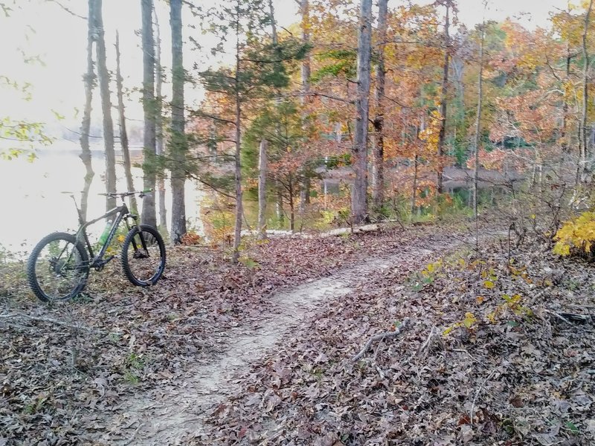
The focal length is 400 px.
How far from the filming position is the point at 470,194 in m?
28.4

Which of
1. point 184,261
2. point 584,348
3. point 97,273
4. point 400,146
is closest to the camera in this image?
point 584,348

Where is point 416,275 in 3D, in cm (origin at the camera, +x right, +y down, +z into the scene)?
(215, 95, 730)

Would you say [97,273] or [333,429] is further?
[97,273]

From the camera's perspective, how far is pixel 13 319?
512 centimetres

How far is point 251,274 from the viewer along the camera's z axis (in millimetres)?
7891

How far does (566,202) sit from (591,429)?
5808 mm

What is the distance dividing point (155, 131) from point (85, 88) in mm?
3092

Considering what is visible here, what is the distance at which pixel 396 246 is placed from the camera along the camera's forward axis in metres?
10.9

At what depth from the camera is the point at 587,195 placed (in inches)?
288

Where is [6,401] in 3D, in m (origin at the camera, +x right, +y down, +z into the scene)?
(-2.71, 1.66, 3.76)

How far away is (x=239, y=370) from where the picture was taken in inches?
193

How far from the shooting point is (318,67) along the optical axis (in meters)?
18.3

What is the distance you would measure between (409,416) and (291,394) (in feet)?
4.08

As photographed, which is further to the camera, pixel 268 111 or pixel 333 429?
pixel 268 111

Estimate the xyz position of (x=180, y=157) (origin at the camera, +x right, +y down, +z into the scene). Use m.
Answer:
(-2.56, -1.42, 8.87)

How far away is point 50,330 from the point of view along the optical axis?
5078 millimetres

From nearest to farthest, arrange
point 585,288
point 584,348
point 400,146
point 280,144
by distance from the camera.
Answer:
point 584,348 < point 585,288 < point 280,144 < point 400,146

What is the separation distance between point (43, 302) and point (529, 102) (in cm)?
2267

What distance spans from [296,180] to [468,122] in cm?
1988

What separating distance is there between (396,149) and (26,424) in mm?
16992

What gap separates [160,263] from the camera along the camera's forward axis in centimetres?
742

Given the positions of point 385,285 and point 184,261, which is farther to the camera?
point 184,261
